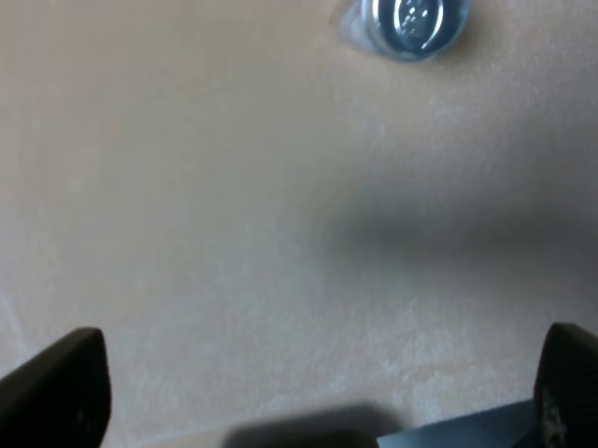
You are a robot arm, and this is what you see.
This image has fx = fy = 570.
What's the depth to the spot at column 113, row 65? Round it. Answer in a sentence.
In this image, the depth of the spot at column 113, row 65 is roughly 25 cm.

How far from the spot at column 180, row 337 is the spot at column 348, row 220? Round it. Answer in a sentence.
The spot at column 348, row 220 and the spot at column 180, row 337 sit about 10 cm from each other.

What distance is the spot at column 180, row 337 from the camera at? Round it. Answer in a sentence.
In camera coordinates, the spot at column 180, row 337 has a depth of 27 cm.

Quick one: depth of the spot at column 446, row 127? Round it. Answer in a sentence.
In this image, the depth of the spot at column 446, row 127 is roughly 26 cm.

does the spot at column 348, row 220 sit further than 60 cm away from the lens
Answer yes or no.
no

What is the depth value of the spot at column 517, row 250? Round it. Answer in a sentence.
The estimated depth of the spot at column 517, row 250 from the camera is 27 cm.

please estimate depth for the spot at column 448, row 203
Round it. Answer in a sentence.
The picture puts the spot at column 448, row 203 at a depth of 27 cm.

